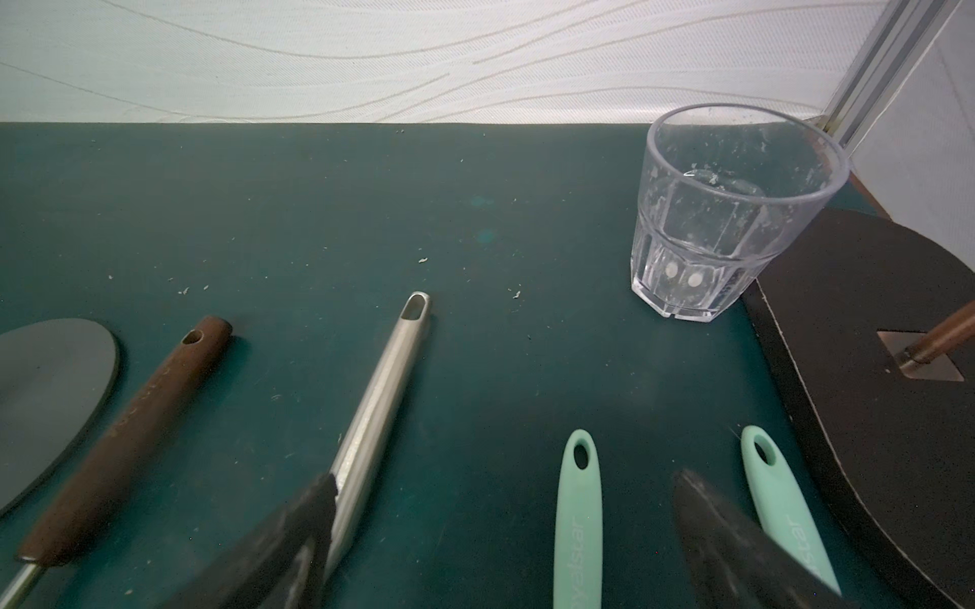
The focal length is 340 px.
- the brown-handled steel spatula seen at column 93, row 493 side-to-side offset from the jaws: 0.191 meters left
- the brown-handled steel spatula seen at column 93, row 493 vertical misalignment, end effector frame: 0.061 meters down
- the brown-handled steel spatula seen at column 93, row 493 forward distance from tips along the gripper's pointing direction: 0.041 meters
